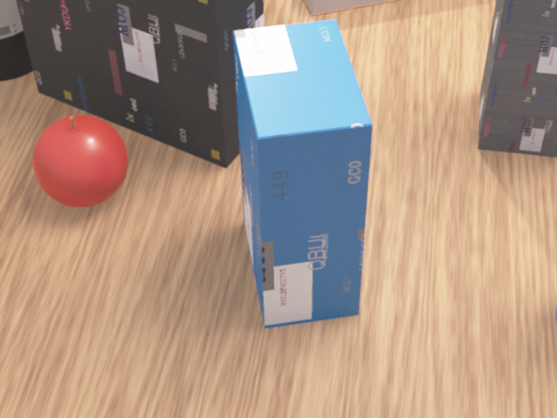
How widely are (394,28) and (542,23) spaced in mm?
205

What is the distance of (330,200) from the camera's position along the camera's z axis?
545mm

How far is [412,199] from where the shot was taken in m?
0.695

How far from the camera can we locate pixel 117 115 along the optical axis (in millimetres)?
744

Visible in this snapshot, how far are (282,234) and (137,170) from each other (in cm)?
19.5

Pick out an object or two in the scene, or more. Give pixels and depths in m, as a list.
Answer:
- box (302, 170): 0.525 m

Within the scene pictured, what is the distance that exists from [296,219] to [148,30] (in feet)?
0.632

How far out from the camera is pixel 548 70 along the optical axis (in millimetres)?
667

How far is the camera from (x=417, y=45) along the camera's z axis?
814mm

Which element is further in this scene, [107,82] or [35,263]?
[107,82]

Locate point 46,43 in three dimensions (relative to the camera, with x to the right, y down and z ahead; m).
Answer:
(-0.170, -0.122, 0.731)

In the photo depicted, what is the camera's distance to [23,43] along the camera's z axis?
776 mm

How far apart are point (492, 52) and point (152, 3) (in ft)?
0.770

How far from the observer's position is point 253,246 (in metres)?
0.622

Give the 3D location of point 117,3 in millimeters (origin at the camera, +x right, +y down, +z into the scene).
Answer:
(-107, -136, 661)

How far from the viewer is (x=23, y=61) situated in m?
0.786

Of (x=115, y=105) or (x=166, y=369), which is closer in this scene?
(x=166, y=369)

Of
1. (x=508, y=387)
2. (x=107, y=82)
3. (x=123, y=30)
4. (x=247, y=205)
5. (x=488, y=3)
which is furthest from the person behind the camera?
(x=488, y=3)
